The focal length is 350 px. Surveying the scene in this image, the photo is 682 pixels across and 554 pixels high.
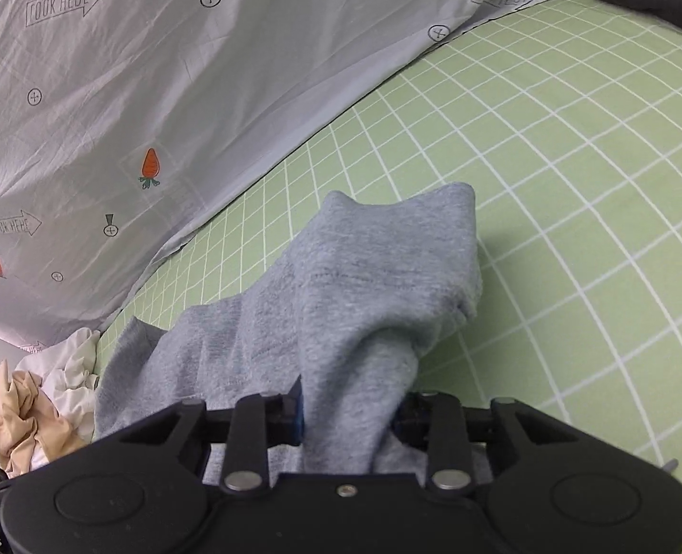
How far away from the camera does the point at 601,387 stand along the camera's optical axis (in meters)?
0.137

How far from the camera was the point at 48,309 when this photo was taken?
0.629 m

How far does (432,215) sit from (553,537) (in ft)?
0.469

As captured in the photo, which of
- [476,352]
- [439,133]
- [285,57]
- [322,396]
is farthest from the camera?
[285,57]

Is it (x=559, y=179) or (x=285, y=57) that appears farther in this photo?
(x=285, y=57)

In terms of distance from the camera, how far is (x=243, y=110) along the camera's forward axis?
0.453 m

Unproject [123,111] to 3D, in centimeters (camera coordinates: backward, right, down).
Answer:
(-39.2, -30.8, -23.7)

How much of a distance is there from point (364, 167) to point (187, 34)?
302 mm

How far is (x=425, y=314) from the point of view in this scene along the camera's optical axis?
120mm

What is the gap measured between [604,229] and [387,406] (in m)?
0.175

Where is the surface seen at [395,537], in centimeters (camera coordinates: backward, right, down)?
(-4.2, 0.8, 3.9)

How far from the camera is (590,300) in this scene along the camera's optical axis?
16.1 cm

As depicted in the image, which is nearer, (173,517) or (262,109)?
(173,517)

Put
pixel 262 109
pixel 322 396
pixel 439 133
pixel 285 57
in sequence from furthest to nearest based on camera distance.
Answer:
pixel 262 109 > pixel 285 57 > pixel 439 133 > pixel 322 396

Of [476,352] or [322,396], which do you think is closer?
[322,396]

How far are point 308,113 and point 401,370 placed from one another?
436 mm

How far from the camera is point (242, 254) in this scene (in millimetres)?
407

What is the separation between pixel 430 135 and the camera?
0.306 meters

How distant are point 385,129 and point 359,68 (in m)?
0.140

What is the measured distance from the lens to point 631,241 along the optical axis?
156 millimetres

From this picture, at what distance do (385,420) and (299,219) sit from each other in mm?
289

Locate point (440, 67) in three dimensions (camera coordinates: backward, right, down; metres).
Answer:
(-0.357, 0.115, -0.250)

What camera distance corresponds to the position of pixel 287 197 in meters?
0.406
